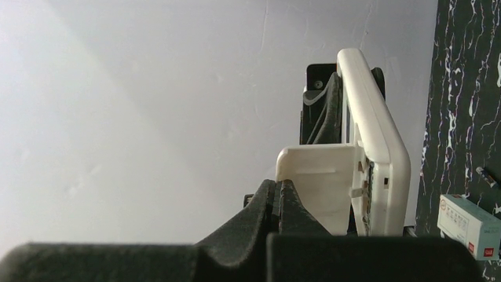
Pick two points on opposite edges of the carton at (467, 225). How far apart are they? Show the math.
Physical size ≈ 11.1 cm
Edges: (439, 206), (499, 247)
Apparent size = √((499 - 439)² + (247 - 206)²) = 73 px
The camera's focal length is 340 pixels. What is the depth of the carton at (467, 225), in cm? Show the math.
Depth = focal length · physical size / apparent size = 340 · 11.1 / 73 = 51.7 cm
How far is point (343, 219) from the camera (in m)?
0.158
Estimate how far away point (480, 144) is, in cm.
50.2
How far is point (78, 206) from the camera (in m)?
0.700
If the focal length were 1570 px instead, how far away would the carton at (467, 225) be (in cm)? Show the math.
Depth = focal length · physical size / apparent size = 1570 · 11.1 / 73 = 238.7 cm
